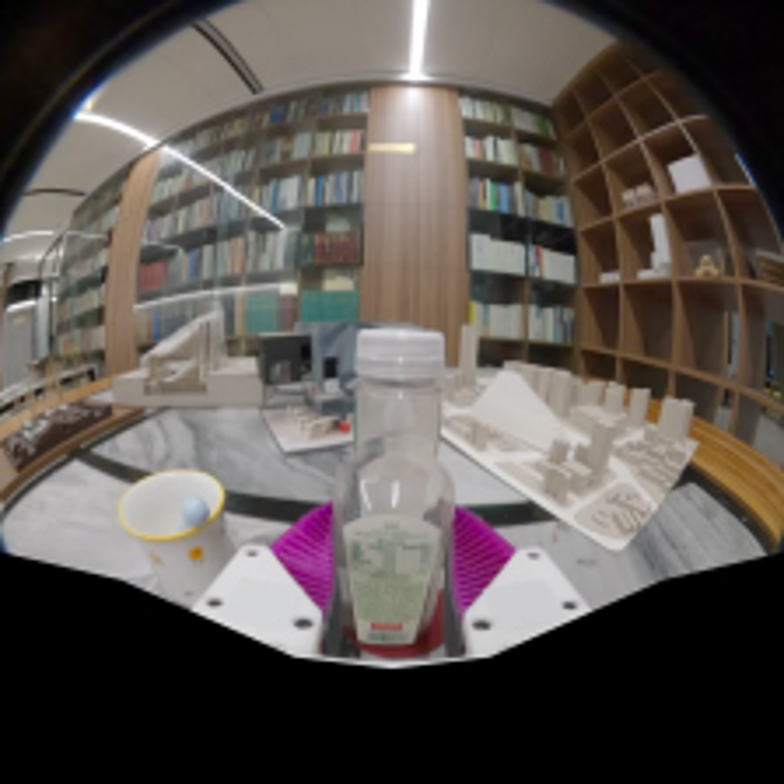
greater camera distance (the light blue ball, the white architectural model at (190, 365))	white architectural model
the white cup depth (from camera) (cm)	15
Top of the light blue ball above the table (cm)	11
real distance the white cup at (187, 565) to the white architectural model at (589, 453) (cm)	49
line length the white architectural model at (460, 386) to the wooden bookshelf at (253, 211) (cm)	213
